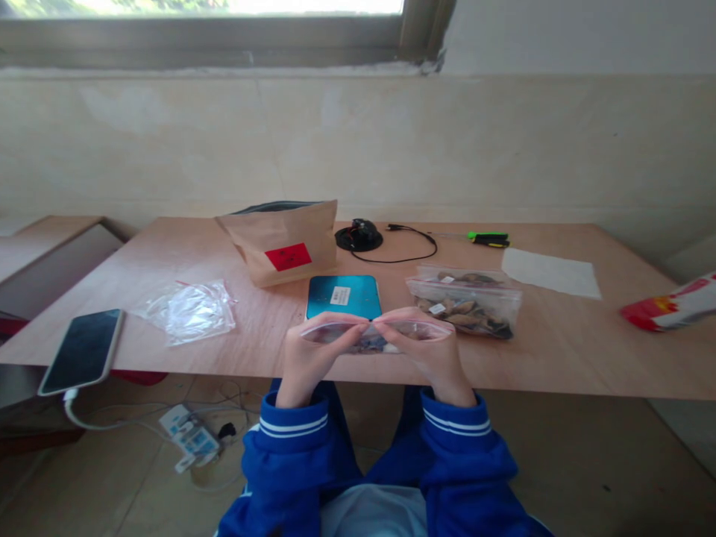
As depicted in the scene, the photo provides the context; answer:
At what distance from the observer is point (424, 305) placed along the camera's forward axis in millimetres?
414

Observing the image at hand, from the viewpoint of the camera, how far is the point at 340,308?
0.410m

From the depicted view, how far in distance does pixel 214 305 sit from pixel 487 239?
638mm

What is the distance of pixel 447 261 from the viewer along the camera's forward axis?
556mm

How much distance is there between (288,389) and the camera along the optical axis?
233 millimetres

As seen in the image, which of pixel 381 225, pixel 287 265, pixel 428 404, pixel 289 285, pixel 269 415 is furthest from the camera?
pixel 381 225

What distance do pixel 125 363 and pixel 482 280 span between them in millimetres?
615

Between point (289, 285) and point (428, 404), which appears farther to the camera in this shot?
point (289, 285)

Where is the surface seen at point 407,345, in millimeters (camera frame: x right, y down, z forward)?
(51, 106, 252)

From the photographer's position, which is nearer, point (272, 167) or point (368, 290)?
point (368, 290)

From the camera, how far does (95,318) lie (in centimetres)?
38.3

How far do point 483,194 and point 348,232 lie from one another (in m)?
0.352

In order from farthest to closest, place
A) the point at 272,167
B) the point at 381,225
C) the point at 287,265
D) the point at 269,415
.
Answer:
the point at 381,225 → the point at 272,167 → the point at 287,265 → the point at 269,415

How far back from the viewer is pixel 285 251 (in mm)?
387

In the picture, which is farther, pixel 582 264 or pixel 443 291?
pixel 582 264

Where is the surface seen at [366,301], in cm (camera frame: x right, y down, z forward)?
(1.3, 7.8, 42.6)

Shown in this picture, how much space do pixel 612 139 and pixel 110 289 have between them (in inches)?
41.73

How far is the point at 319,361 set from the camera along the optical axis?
239 millimetres

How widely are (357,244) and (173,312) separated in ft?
1.385

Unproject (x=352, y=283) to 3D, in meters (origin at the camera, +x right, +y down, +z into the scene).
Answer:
(-0.012, 0.039, 0.458)

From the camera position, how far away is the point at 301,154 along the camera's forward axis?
0.515 metres

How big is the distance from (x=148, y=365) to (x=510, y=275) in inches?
27.26

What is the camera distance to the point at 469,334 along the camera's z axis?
0.408m
